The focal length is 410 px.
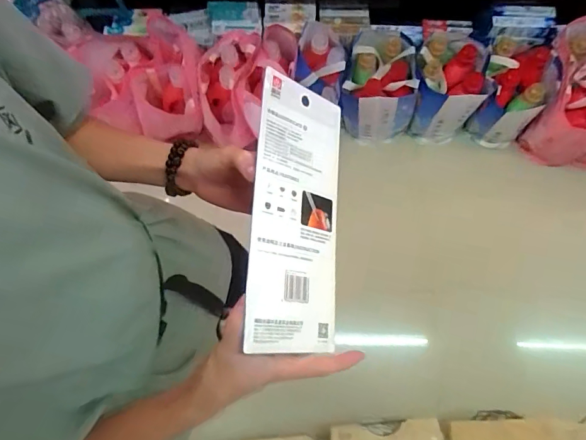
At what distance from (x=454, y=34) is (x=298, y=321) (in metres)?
1.513

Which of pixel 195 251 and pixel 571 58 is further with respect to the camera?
pixel 571 58

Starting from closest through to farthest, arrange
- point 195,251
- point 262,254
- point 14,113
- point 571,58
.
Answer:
point 14,113
point 262,254
point 195,251
point 571,58

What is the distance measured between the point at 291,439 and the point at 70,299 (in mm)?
1106

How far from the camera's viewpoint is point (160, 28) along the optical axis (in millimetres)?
1507

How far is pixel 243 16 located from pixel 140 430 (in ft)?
5.112

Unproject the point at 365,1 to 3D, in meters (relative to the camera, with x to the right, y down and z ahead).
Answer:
(0.294, -0.882, 1.642)

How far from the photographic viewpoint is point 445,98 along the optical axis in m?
1.463

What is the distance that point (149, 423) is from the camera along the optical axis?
1.265 ft

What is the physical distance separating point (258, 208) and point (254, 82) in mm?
1168

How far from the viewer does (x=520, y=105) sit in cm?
145.3

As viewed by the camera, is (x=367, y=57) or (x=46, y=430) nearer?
(x=46, y=430)

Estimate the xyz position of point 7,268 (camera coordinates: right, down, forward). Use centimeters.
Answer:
(-17.8, 3.0, 25.3)

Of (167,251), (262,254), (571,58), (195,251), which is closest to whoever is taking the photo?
(262,254)

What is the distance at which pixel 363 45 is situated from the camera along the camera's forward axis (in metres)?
1.509

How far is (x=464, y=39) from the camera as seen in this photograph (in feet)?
5.034

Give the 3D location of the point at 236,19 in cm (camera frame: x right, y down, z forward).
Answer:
(-22.1, -78.5, 159.0)

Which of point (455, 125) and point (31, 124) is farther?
point (455, 125)

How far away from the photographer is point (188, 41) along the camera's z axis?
4.914 feet

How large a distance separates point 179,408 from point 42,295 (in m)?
0.176

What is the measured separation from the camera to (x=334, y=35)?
1.553m

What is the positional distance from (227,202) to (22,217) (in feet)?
0.772

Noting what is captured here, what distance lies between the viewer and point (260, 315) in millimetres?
369
